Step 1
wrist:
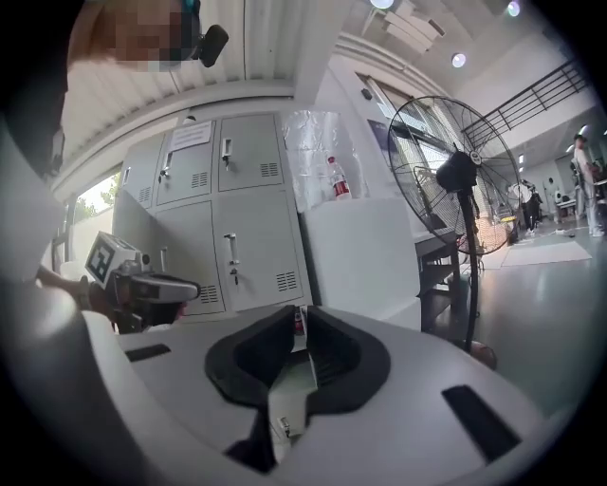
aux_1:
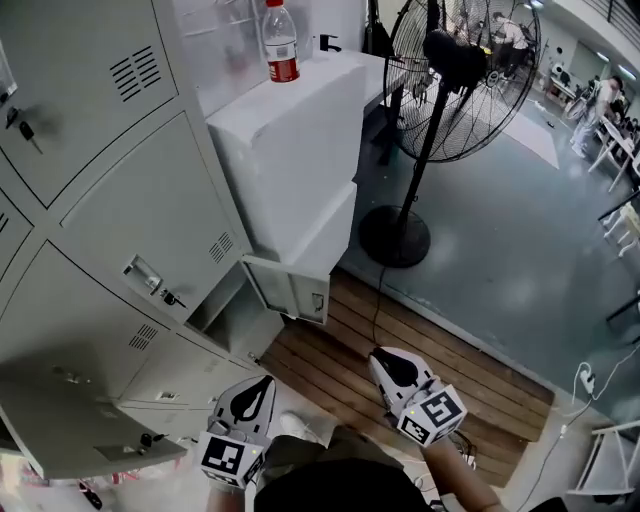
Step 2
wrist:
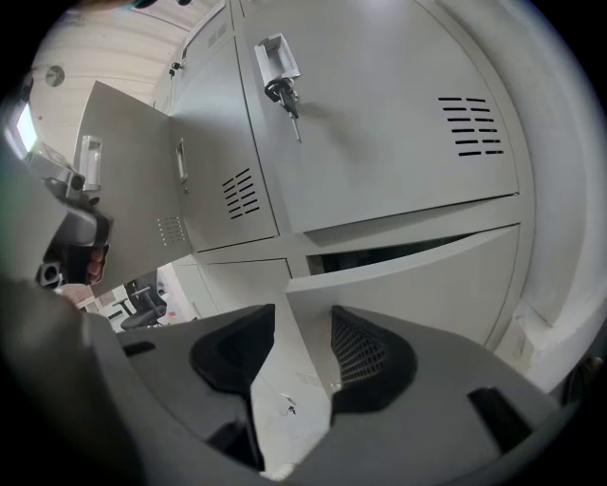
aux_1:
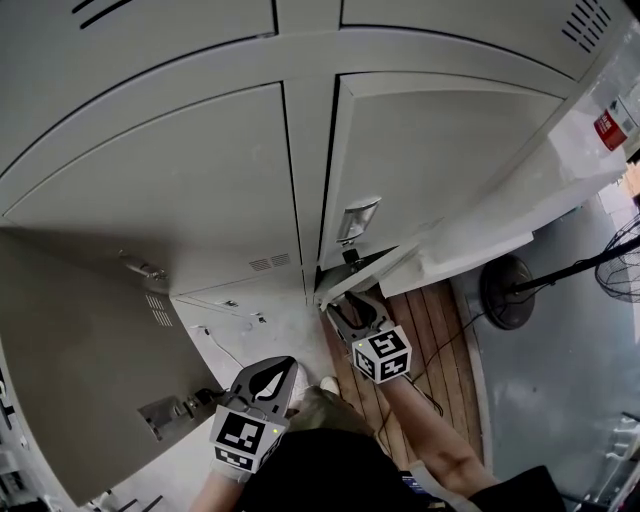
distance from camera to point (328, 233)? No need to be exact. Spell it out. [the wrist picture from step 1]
fifty-one centimetres
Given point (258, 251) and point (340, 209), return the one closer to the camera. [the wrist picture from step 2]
point (340, 209)
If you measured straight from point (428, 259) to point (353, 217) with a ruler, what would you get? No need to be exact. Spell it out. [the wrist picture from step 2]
eight centimetres
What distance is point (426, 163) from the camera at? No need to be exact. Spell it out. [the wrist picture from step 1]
one hundred eighty centimetres
